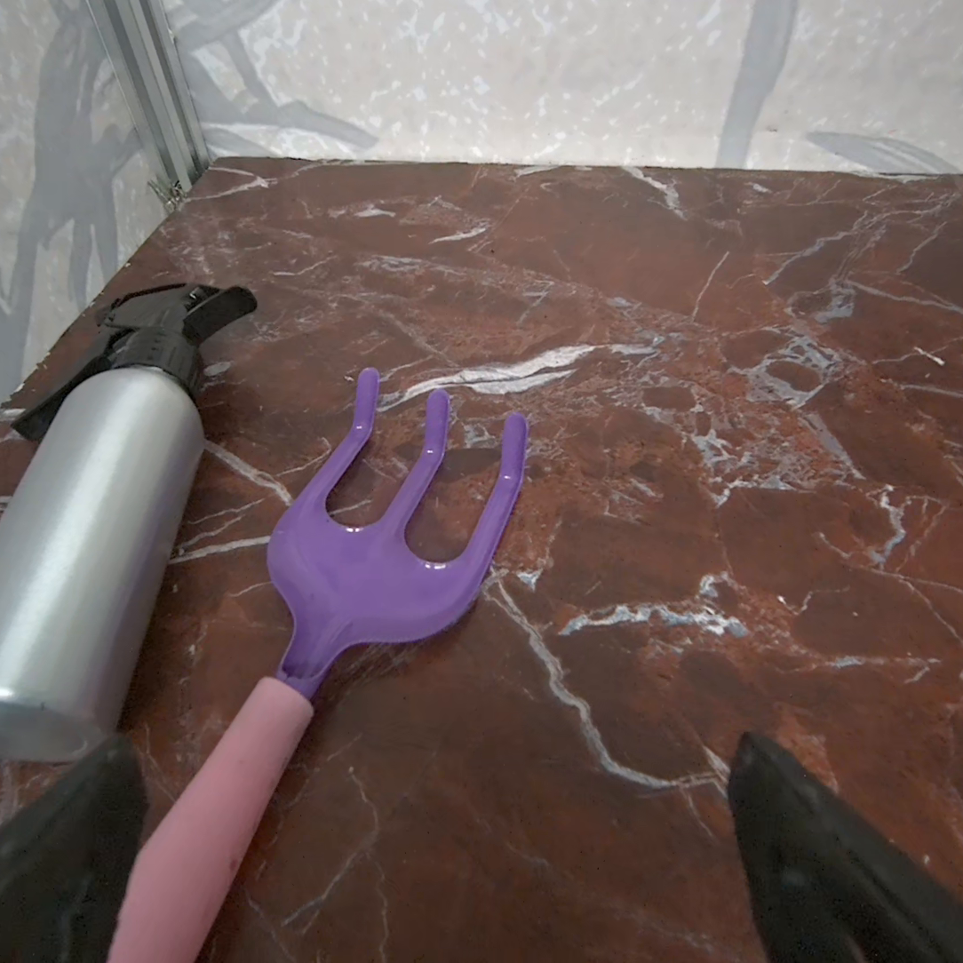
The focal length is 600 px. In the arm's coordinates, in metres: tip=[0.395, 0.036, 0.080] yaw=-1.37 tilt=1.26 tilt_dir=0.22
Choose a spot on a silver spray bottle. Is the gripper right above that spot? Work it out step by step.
Silver spray bottle: pixel (57, 561)
Spot straight below the gripper: (453, 871)
Error right in the picture: about -0.106 m
Error up in the picture: about 0.060 m
Picture right, in the arm's axes = (cos(yaw), sin(yaw)) = (cos(-1.37), sin(-1.37)) = (0.199, -0.980)
Picture up, in the arm's axes = (-sin(yaw), cos(yaw)) = (0.980, 0.199)
Move = error right * picture right + error up * picture up = -0.106 * (0.199, -0.980) + 0.060 * (0.980, 0.199) = (0.038, 0.116) m
Target = tip + move = (0.395, 0.036) + (0.038, 0.116) = (0.433, 0.152) m
Distance to move = sqrt(0.038^2 + 0.116^2) = 0.122 m
Lined up (within 0.02 m)? 0.122 >= 0.02, so no
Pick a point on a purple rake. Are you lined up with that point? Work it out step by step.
Purple rake: pixel (379, 543)
Spot straight below the gripper: (453, 871)
Error right in the picture: about -0.022 m
Error up in the picture: about 0.084 m
Picture right, in the arm's axes = (cos(yaw), sin(yaw)) = (cos(-1.37), sin(-1.37)) = (0.199, -0.980)
Picture up, in the arm's axes = (-sin(yaw), cos(yaw)) = (0.980, 0.199)
Move = error right * picture right + error up * picture up = -0.022 * (0.199, -0.980) + 0.084 * (0.980, 0.199) = (0.078, 0.038) m
Target = tip + move = (0.395, 0.036) + (0.078, 0.038) = (0.473, 0.074) m
Distance to move = sqrt(0.078^2 + 0.038^2) = 0.087 m
Lined up (within 0.02 m)? 0.087 >= 0.02, so no
